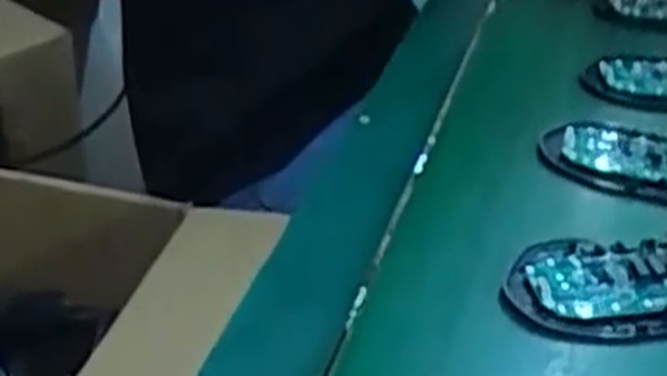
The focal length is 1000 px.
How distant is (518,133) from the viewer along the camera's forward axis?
61.8 cm

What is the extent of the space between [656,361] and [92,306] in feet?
1.763

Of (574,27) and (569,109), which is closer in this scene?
(569,109)

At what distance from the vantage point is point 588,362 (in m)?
0.459

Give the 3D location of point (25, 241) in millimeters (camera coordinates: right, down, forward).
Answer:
(-253, 43, 844)

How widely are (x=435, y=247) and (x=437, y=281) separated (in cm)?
2.6

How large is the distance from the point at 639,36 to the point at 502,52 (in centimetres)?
10.2

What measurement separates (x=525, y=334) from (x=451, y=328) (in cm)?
3.6

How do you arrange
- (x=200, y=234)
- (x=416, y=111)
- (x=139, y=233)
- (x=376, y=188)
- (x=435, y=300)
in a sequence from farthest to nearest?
(x=139, y=233), (x=200, y=234), (x=416, y=111), (x=376, y=188), (x=435, y=300)

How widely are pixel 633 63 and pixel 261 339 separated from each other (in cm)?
36.2

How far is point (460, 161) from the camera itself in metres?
0.592

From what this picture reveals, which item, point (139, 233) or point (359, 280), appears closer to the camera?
point (359, 280)

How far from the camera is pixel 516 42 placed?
0.707 m

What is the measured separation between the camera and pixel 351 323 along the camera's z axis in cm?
47.3

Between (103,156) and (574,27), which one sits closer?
(574,27)

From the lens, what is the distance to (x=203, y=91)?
3.472 feet

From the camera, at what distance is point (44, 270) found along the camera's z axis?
2.817 ft

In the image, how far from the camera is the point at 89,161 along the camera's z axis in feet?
3.586

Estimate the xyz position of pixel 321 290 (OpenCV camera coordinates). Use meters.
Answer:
(-0.005, 0.049, 0.478)

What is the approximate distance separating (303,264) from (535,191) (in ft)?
0.527

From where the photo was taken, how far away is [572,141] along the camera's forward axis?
591mm

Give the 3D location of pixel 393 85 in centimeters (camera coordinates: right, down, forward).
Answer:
(4.0, -6.8, 65.9)

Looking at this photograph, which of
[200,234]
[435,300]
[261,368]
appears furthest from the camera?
[200,234]
